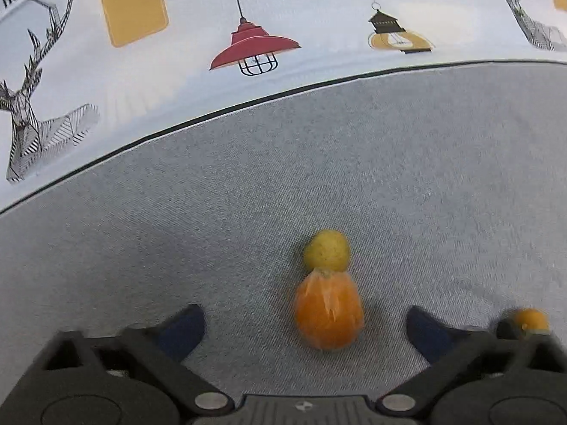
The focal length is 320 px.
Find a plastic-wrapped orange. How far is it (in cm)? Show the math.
Position in the image: (329, 315)
Edge pixels: (329, 270), (329, 349)
Size in pixels = 349 − 270 = 79 px
Actual size ≈ 3.9 cm
Distance = focal length × actual size / size in pixels = 320 × 3.9 / 79 = 15.8 cm
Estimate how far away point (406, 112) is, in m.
0.22
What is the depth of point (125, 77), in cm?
23.5
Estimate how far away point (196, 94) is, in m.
0.23
